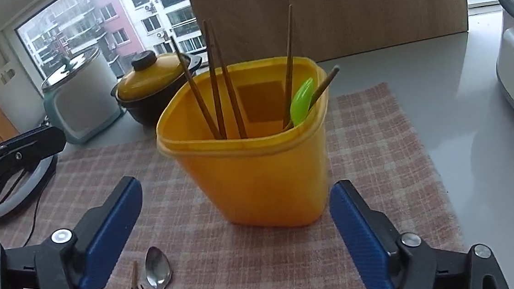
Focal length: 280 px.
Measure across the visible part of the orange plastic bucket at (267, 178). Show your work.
Real size ~ 16.9 cm
Edges: (241, 63), (242, 224)
Apparent size = sqrt((242 - 241)**2 + (224 - 63)**2) = 161 px
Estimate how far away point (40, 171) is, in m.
0.479
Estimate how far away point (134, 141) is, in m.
0.507
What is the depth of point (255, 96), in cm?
29.9
